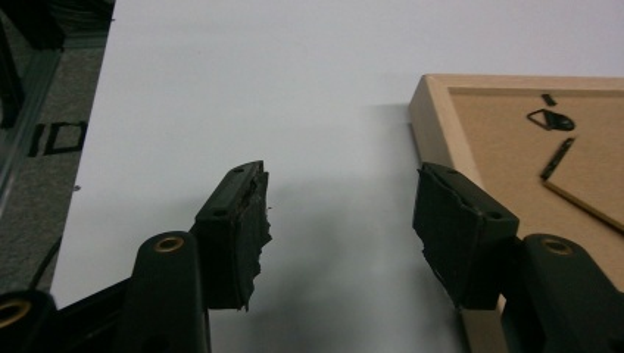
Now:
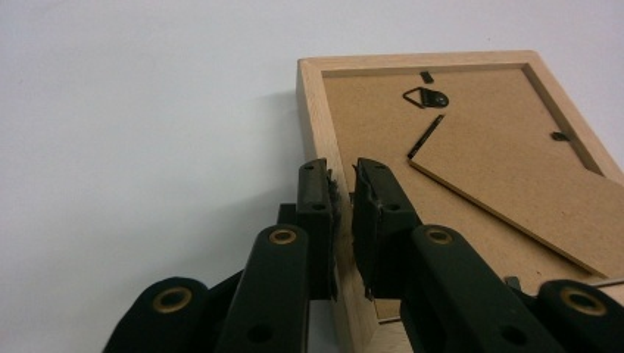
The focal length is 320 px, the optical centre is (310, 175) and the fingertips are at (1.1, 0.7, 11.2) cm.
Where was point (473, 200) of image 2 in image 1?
[618, 226]
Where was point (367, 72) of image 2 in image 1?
[490, 92]
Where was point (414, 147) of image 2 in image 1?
[547, 168]
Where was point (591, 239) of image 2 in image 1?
out of view
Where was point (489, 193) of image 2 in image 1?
out of view
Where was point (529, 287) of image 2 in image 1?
out of view
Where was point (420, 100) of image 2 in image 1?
[545, 122]
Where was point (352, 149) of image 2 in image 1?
[484, 165]
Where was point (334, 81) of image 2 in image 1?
[458, 98]
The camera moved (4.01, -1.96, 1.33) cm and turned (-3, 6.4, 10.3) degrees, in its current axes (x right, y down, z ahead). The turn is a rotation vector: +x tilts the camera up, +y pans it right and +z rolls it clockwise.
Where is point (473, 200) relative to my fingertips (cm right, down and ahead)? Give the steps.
Same point in image 1: (618, 226)
Lens distortion: small
Without the rotation = (618, 226) rotated by (3, -6.4, -10.3) degrees = (557, 158)
Disparity in x = 557 − 473 = 84 px
Pixels from centre = 557 − 310 = 247 px
Depth = (focal length × move right − pixels from centre × move ahead) / disparity = (320 × 4.01 − 247 × 1.33) / 84 = (1283.2 − 328.51) / 84 = 954.69 / 84 = 11.4 cm
Right of the camera = (x − centre x) × depth / focal length = (473 − 310) × 11.4 / 320 = 5.8 cm
Down from the camera = (y − centre y) × depth / focal length = (200 − 175) × 11.4 / 320 = 0.9 cm
Offset = (right, down, depth) − fingertips = (5.8, 0.9, 11.4) − (1.1, 0.7, 11.2) = (4.7, 0.2, 0.2) cm
Between the fingers? maybe
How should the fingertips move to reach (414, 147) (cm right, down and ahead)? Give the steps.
Same point in image 1: (547, 168)
Lens distortion: small
Without the rotation = (547, 168) rotated by (3, -6.4, -10.3) degrees = (491, 116)
Disparity in x = 491 − 414 = 77 px
Pixels from centre = 491 − 310 = 181 px
Depth = (focal length × move right − pixels from centre × move ahead) / disparity = (320 × 4.01 − 181 × 1.33) / 77 = (1283.2 − 240.73) / 77 = 1042.47 / 77 = 13.5 cm
Right of the camera = (x − centre x) × depth / focal length = (414 − 310) × 13.5 / 320 = 4.4 cm
Down from the camera = (y − centre y) × depth / focal length = (147 − 175) × 13.5 / 320 = -1.2 cm
Offset = (right, down, depth) − fingertips = (4.4, -1.2, 13.5) − (1.1, 0.7, 11.2) = (3.3, -1.9, 2.3) cm
Between the fingers? no
